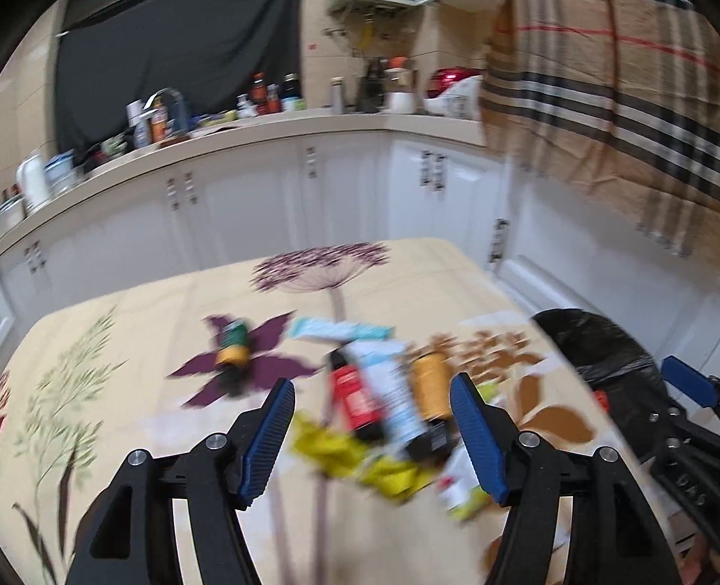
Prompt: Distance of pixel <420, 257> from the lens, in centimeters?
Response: I'd say 35.9 centimeters.

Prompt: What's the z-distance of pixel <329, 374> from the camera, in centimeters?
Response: About 20.0 centimeters.

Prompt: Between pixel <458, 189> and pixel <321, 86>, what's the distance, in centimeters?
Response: They're about 104.7 centimeters apart.

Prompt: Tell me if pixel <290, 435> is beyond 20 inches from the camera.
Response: No

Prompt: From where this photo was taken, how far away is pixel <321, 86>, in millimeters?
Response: Depth: 1256 millimeters.

